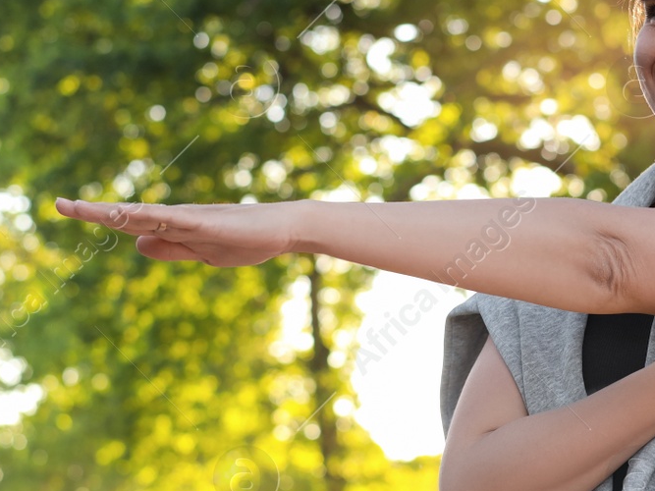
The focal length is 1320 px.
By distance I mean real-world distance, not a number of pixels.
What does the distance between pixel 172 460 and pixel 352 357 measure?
117 inches

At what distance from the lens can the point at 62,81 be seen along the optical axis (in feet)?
37.6

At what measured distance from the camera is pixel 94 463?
24.6 meters

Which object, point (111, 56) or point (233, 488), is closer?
point (111, 56)

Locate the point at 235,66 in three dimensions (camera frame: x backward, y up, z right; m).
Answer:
(-11.19, 1.50, -0.76)

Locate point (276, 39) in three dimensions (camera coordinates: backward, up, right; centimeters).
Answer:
(-1131, 174, -43)

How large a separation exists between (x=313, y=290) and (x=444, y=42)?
722cm

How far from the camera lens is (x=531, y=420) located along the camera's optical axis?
5.61 ft

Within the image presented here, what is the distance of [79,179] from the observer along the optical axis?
450 inches

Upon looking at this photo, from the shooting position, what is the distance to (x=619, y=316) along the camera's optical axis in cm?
181

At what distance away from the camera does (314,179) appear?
40.6 ft

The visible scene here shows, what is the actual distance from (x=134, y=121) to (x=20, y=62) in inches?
71.4

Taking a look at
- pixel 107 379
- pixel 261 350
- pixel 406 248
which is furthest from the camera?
pixel 261 350

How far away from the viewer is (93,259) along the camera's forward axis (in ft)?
38.6

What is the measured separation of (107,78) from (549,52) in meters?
3.96

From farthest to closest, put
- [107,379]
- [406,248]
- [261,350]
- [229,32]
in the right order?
[261,350]
[107,379]
[229,32]
[406,248]

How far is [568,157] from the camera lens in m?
11.6

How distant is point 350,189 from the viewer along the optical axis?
40.2 ft

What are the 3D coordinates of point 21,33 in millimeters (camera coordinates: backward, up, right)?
(-12044, 1877, -2707)

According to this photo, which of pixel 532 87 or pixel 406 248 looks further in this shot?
pixel 532 87

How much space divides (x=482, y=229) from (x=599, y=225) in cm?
16

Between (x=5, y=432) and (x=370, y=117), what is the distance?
14287mm
